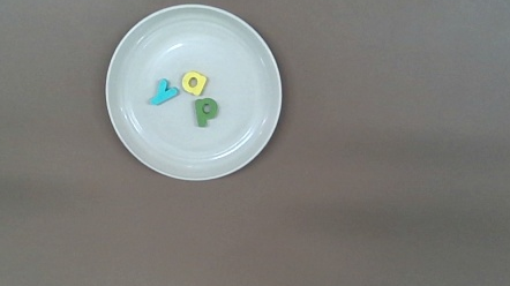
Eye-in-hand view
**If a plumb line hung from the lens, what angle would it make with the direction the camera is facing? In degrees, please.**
14

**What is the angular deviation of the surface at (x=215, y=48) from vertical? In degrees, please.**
88

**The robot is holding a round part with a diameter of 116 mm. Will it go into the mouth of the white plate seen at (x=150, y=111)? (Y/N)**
Y

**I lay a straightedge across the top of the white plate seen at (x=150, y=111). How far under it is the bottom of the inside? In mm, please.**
19

